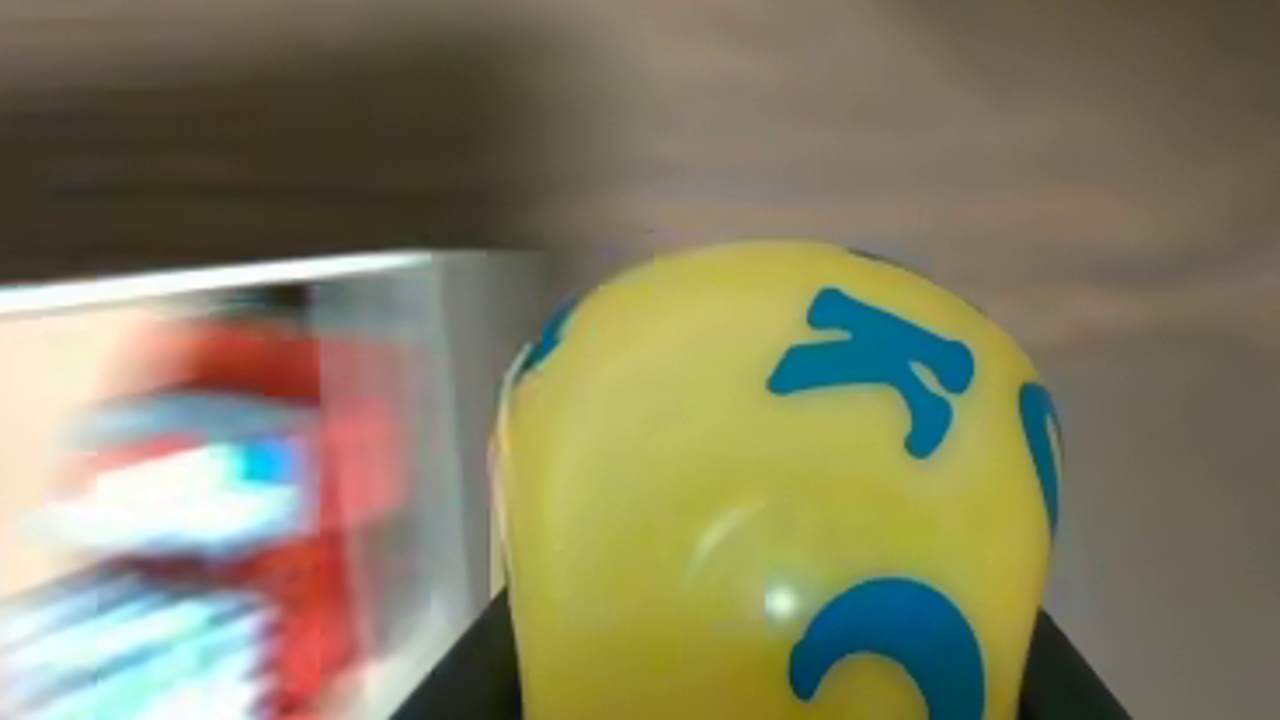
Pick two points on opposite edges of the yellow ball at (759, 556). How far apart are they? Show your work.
Real size ≈ 3.5 cm
Edges: (506, 556), (1048, 556)
Apparent size = 1048 − 506 = 542 px
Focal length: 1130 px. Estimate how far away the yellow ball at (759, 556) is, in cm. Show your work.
Distance = focal length × real size ÷ apparent size = 1130 × 3.5 ÷ 542 = 7.3 cm
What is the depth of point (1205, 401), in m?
0.308
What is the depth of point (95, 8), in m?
0.322
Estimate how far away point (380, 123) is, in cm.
31.9
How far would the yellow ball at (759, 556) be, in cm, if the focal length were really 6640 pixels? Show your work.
Distance = focal length × real size ÷ apparent size = 6640 × 3.5 ÷ 542 = 42.9 cm
